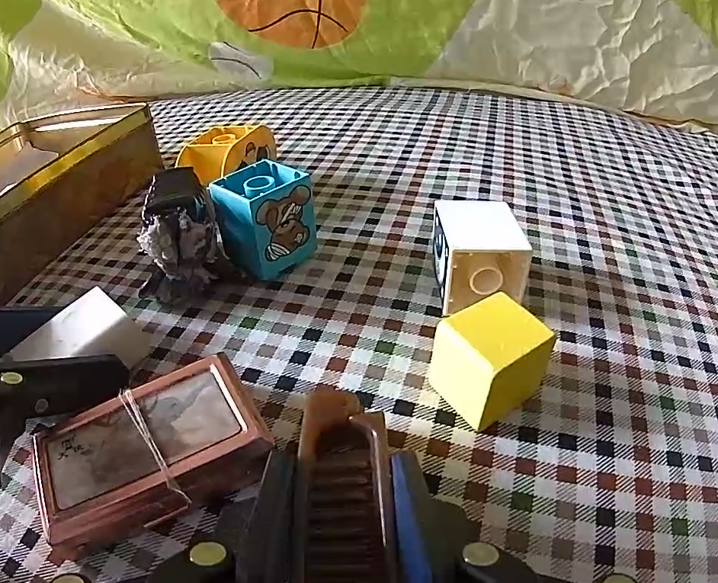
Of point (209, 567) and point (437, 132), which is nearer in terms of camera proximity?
point (209, 567)

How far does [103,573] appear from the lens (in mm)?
100

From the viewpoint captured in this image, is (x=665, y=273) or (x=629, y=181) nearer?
(x=665, y=273)

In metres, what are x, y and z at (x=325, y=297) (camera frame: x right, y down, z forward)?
(-0.014, 0.002, 0.192)

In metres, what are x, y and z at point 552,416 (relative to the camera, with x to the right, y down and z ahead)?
(0.064, 0.040, 0.141)

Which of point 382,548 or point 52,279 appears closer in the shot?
point 382,548

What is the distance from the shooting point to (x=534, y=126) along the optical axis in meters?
0.36

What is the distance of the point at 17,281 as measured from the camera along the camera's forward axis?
0.21 metres

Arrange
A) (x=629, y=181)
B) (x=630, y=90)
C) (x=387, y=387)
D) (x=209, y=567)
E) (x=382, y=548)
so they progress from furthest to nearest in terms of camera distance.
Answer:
1. (x=630, y=90)
2. (x=629, y=181)
3. (x=387, y=387)
4. (x=382, y=548)
5. (x=209, y=567)

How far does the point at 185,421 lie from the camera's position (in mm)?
125

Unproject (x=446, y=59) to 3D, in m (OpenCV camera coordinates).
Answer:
(0.084, -0.224, 0.404)

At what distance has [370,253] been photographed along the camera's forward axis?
0.22 meters

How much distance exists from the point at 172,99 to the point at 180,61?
1.99 inches

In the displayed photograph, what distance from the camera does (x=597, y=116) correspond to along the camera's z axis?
38.1 cm

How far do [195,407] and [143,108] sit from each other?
0.789 ft

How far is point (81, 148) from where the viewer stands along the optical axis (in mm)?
236

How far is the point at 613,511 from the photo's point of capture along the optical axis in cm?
11.2

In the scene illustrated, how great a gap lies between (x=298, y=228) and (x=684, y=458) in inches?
6.86

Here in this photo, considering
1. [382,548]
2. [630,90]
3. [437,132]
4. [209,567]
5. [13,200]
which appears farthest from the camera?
[630,90]

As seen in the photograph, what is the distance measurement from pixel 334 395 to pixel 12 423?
3.76 inches

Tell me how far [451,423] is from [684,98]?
444 mm

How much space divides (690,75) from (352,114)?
0.34 metres

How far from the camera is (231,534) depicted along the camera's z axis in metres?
0.08
